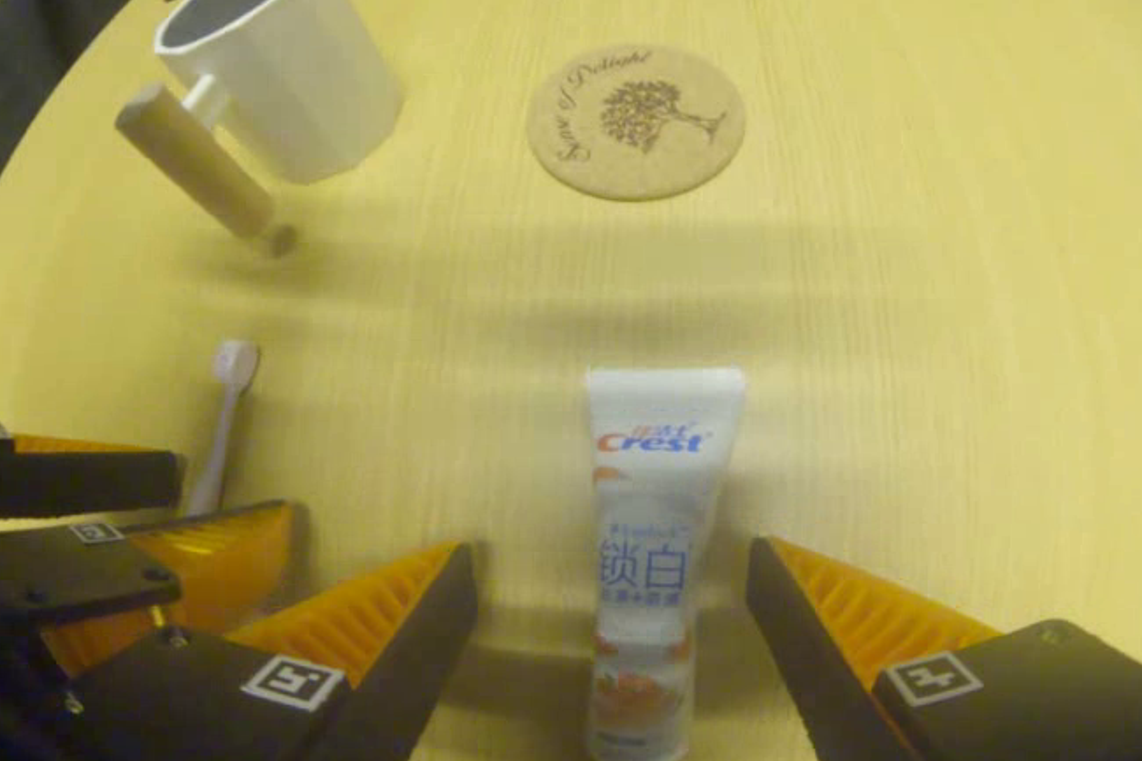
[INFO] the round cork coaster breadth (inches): 3.5
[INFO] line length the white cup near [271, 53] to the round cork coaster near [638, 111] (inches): 5.7
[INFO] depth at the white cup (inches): 5.7
